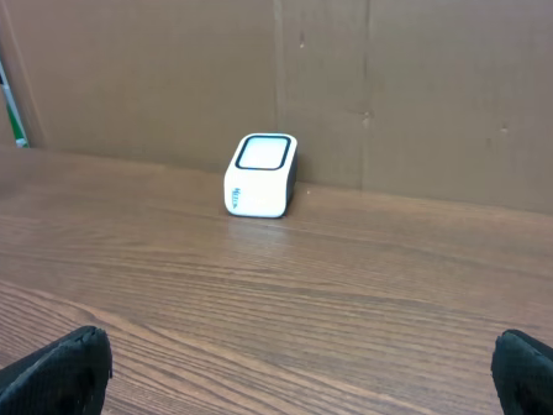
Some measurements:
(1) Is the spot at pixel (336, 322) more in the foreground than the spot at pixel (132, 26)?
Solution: Yes.
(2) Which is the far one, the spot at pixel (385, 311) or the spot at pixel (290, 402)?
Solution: The spot at pixel (385, 311) is further.
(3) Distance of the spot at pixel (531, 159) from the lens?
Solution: It's roughly 0.521 m from the lens.
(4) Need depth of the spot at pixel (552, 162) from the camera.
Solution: Approximately 0.511 m.
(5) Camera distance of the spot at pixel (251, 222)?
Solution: 0.560 m from the camera.
